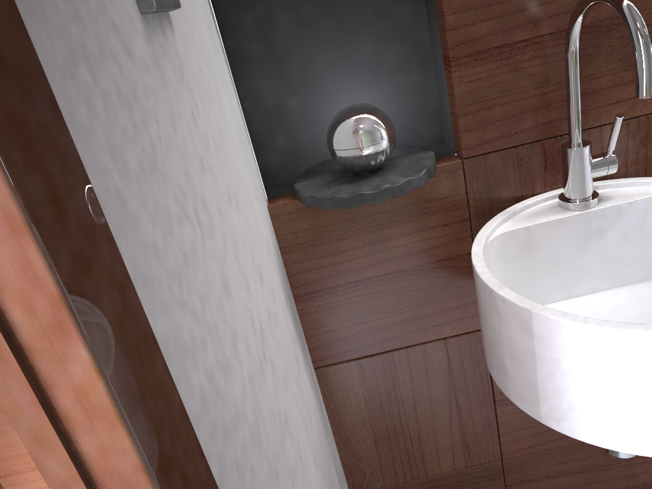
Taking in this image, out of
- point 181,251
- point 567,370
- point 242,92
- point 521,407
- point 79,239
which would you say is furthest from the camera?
point 242,92

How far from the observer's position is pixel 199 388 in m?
0.32

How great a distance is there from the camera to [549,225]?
84 centimetres

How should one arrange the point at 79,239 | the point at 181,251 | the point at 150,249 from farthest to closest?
the point at 181,251 → the point at 150,249 → the point at 79,239

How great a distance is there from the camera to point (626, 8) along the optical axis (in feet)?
2.03

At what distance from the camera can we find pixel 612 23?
81 cm

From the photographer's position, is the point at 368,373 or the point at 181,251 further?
the point at 368,373

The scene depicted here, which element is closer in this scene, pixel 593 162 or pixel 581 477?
pixel 593 162

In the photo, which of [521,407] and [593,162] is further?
[593,162]

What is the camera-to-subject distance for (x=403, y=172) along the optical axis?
32.0 inches

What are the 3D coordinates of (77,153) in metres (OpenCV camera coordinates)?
(-0.10, -0.04, 0.23)

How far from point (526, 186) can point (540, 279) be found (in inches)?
5.8

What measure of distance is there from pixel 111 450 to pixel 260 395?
269 mm

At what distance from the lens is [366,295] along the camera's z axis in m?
0.96

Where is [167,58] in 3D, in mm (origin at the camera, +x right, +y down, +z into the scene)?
(-123, -144, 438)

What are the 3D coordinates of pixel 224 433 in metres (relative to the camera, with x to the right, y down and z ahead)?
(-0.06, 0.12, 0.35)

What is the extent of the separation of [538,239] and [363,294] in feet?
0.96

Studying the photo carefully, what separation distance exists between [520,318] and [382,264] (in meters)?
0.32

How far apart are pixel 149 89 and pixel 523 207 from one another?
67cm

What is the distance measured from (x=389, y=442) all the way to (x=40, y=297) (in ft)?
3.27

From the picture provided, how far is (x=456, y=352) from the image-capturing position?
1018 mm

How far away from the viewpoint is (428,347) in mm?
1011

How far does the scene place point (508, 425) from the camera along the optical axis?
1.09 metres
